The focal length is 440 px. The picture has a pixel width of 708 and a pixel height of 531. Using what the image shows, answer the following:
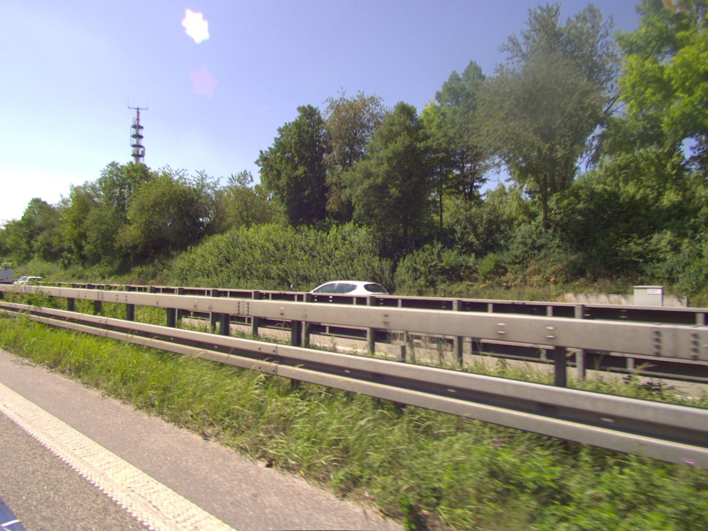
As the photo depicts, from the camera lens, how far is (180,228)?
55.7 metres

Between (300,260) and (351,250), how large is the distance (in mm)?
5493

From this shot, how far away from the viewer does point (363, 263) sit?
31.5 meters

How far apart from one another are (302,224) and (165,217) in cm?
2310

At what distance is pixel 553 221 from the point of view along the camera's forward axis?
2809 cm

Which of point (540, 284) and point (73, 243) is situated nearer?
point (540, 284)

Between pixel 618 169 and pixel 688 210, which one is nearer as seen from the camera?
pixel 688 210

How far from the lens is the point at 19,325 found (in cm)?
896

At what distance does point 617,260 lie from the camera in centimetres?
2430

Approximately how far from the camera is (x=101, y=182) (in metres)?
61.8

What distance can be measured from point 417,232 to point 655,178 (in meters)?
28.9

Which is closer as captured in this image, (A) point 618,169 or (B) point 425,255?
(B) point 425,255

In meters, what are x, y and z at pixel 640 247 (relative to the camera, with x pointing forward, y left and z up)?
(23.11, -14.26, 0.89)

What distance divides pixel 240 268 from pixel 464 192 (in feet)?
68.7

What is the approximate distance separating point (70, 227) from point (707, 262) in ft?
262

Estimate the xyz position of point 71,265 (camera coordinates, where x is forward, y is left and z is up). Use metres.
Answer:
(76.67, 51.12, -0.07)

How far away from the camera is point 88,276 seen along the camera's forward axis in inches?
2585

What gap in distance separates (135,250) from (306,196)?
115 ft

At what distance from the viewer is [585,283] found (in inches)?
954

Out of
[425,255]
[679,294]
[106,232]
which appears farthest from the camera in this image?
[106,232]

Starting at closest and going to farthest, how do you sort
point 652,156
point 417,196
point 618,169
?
point 417,196
point 652,156
point 618,169

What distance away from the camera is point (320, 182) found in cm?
4015

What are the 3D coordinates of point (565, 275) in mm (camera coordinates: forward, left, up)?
(25356, -11662, -524)
